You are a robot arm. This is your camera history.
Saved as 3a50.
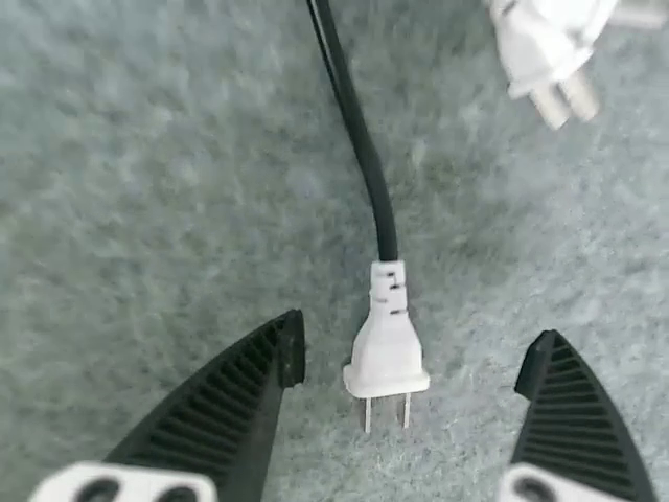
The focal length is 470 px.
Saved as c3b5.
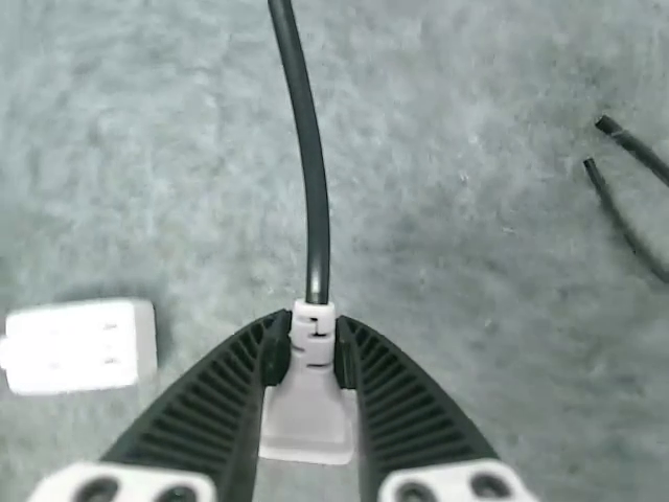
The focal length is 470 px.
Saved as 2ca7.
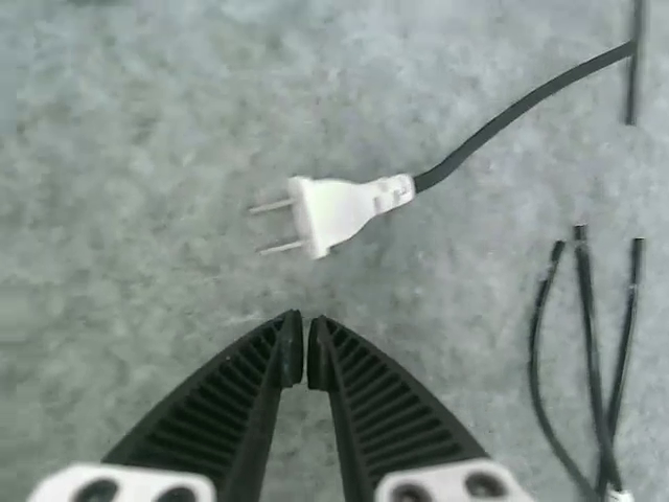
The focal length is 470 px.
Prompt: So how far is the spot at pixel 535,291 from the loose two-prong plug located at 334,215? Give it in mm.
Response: 106 mm.

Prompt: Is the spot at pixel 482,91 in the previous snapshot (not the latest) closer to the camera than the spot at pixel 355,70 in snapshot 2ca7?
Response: Nope.

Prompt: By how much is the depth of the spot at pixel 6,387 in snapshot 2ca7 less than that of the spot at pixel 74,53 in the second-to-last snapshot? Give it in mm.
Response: 86 mm.

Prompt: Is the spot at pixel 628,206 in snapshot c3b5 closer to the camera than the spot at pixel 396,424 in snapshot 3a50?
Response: Nope.

